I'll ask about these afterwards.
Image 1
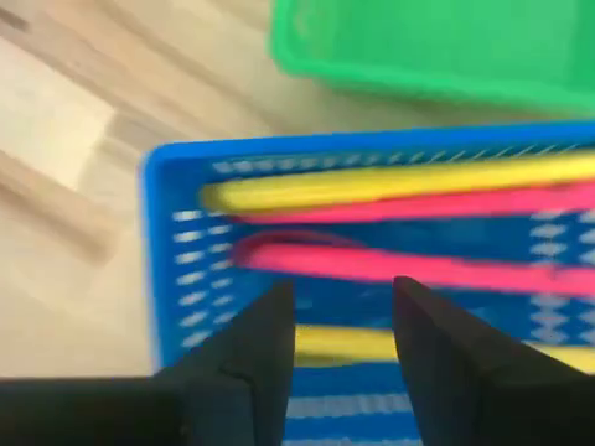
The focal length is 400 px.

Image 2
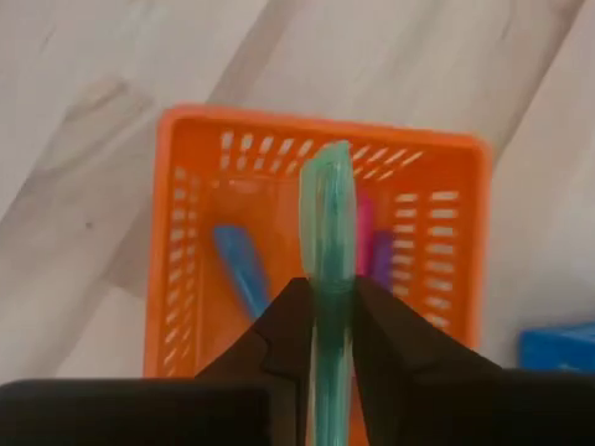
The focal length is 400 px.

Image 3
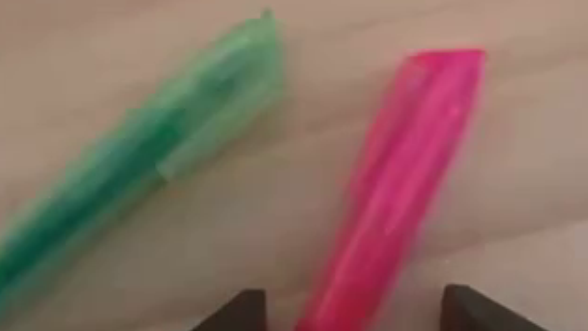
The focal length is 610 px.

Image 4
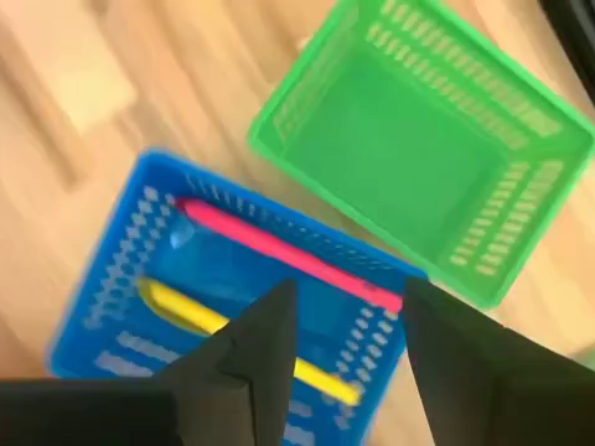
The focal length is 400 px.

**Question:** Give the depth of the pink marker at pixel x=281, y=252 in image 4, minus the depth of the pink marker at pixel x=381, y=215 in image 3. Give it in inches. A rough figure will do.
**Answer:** 4 inches

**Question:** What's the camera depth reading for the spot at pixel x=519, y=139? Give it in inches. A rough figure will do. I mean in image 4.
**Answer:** 9 inches

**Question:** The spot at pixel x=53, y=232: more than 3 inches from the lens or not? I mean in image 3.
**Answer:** Yes

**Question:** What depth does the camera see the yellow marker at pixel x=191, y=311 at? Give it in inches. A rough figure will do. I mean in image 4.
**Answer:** 9 inches

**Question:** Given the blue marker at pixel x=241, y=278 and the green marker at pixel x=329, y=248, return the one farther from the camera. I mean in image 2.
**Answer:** The blue marker

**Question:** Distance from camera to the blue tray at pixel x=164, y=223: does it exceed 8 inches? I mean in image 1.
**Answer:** No

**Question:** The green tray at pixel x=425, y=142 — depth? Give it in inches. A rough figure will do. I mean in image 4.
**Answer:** 10 inches

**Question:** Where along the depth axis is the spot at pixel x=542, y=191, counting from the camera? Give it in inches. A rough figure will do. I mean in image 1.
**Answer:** 5 inches

